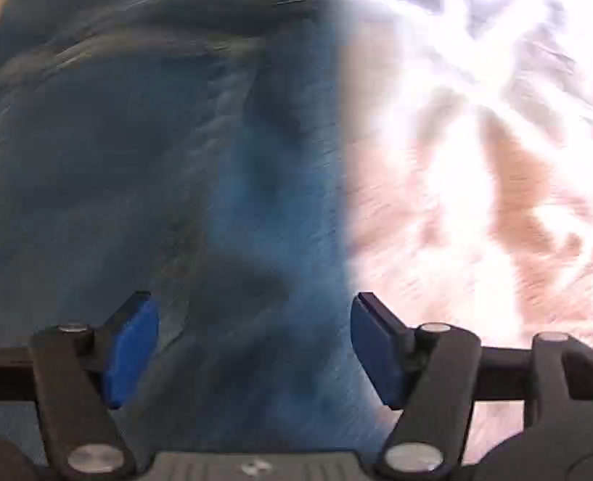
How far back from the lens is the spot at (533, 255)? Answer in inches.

9.7 in

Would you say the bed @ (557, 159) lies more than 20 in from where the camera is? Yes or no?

No

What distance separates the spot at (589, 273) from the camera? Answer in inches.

9.4 in

